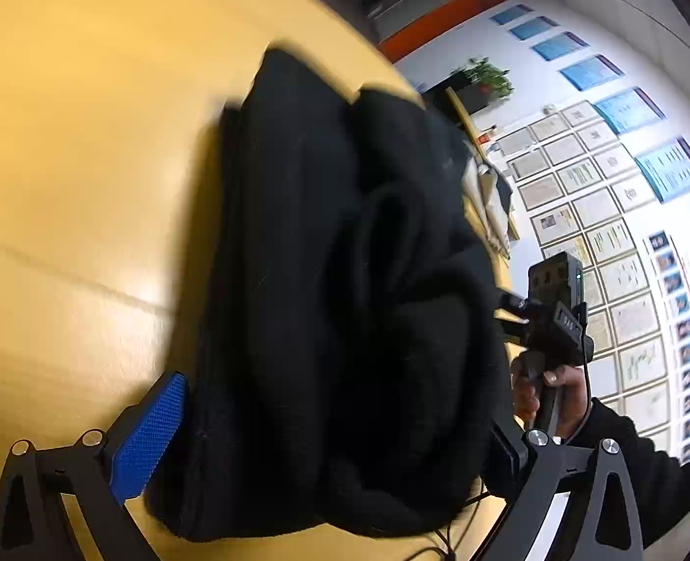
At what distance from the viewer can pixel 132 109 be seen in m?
0.16

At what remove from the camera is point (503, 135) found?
2.35 metres

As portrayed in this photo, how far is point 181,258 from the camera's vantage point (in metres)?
0.16

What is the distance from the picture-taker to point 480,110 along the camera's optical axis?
262.5 centimetres

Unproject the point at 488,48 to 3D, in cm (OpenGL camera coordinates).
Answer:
(194.1, 295.6, -273.5)

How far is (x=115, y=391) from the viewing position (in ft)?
0.37

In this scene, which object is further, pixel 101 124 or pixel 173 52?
pixel 173 52

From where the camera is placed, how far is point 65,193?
0.11m

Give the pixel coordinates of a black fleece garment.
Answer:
[350,316]

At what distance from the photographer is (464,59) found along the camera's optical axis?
3017mm

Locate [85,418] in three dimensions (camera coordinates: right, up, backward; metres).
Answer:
(-0.123, -0.067, -0.094)

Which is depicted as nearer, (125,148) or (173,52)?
(125,148)

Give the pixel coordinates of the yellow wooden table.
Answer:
[59,182]

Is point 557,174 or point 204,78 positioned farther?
point 557,174

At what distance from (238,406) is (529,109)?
324.6 centimetres

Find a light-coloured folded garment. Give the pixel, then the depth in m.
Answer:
(488, 202), 0.786 m

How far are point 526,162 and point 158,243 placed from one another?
2.74 m

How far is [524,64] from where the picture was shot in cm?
229.3

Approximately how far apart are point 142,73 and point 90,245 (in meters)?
0.17

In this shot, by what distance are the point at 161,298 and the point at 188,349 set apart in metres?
0.03
